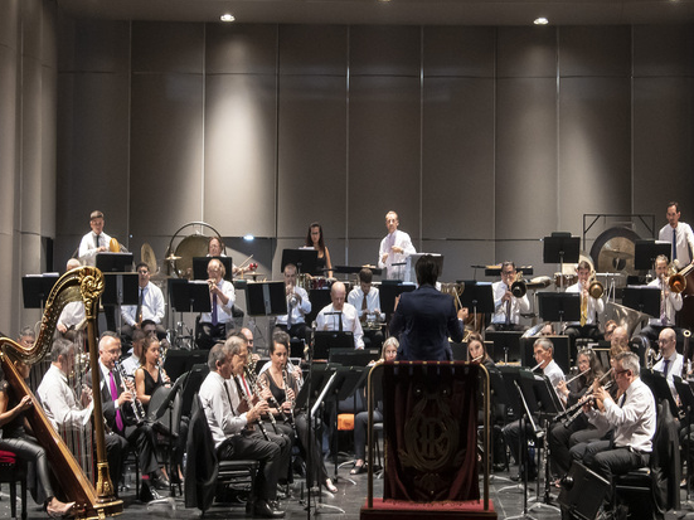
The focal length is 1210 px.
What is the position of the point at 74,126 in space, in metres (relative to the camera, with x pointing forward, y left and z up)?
(18.98, 4.21, 2.07)

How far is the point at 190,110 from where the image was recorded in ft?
62.8

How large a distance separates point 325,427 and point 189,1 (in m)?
8.91

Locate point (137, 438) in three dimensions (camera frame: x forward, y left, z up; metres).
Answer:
(9.58, 1.62, -1.39)

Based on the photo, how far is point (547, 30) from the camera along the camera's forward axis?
19.1m

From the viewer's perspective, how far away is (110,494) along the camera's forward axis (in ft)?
27.7

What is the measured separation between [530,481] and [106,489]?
13.0 feet

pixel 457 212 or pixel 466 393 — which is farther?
pixel 457 212

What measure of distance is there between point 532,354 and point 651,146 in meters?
8.49

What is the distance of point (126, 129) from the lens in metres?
19.1

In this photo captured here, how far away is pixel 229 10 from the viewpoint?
1854cm

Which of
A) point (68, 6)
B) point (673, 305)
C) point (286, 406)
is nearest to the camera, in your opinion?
point (286, 406)

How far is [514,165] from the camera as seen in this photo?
1910cm

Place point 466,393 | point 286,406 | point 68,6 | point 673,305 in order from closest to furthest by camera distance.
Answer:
point 466,393, point 286,406, point 673,305, point 68,6

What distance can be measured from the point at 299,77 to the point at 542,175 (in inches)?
164

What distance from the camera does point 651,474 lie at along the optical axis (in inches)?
326

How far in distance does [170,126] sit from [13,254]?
3.94 m

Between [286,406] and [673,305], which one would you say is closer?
[286,406]

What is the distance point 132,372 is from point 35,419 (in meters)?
2.45

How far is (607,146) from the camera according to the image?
18.9 m

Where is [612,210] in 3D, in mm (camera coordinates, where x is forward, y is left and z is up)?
(18873, -4183, 770)

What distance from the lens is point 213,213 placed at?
19118 mm
